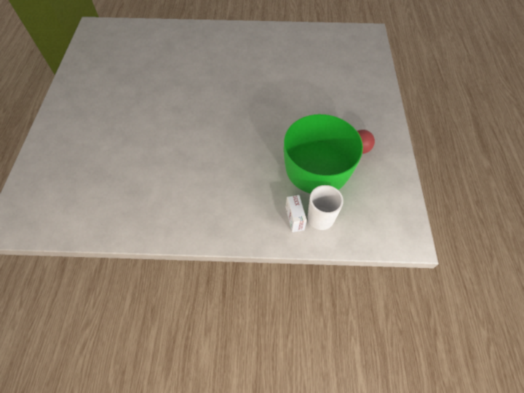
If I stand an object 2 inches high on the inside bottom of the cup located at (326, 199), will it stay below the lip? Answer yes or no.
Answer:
Yes.
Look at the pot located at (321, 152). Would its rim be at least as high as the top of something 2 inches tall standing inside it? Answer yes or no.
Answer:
Yes.
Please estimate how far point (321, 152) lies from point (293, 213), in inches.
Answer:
~9 inches.
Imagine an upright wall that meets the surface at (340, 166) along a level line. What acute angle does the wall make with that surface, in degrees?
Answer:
~90 deg.
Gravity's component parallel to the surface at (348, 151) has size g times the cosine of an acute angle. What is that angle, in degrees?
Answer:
~8 deg.
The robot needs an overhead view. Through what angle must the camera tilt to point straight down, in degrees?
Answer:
~30 deg.
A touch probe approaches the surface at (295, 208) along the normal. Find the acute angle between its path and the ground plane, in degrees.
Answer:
~89 deg.
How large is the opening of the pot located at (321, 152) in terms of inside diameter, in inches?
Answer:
~7 inches.
